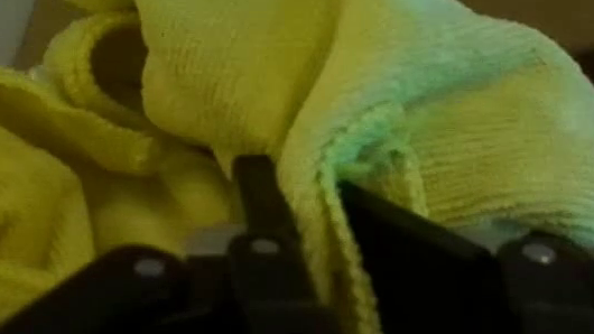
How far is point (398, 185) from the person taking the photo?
15.1cm

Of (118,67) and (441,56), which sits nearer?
(441,56)

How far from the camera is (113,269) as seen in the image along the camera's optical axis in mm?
118

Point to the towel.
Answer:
(230, 14)

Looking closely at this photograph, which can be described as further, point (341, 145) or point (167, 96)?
point (167, 96)

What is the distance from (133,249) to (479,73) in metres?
0.073

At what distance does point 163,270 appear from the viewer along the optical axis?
4.66 inches

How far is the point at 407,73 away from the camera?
0.496 feet

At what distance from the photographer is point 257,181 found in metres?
0.155

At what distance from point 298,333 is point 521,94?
0.076 metres

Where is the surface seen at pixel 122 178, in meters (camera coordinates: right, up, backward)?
(-0.041, -0.003, -0.190)

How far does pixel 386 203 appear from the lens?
0.147 metres

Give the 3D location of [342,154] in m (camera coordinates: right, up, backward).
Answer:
(0.007, 0.002, -0.147)

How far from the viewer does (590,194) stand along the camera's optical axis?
0.148 metres

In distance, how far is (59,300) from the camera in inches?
4.31
